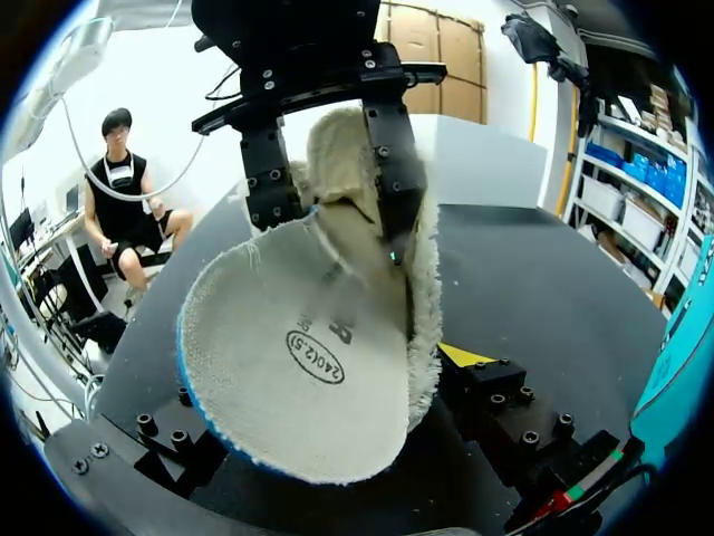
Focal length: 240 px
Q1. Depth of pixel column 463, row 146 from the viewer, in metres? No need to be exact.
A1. Approx. 0.31 metres.

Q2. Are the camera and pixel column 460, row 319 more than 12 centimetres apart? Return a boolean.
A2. True

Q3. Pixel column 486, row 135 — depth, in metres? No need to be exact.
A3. Approx. 0.30 metres.

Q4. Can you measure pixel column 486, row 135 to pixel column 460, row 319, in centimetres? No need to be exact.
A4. Approx. 32 centimetres.

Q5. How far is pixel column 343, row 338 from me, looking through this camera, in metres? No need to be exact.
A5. Approx. 0.07 metres.

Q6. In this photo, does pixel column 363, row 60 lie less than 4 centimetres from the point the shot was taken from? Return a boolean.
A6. False

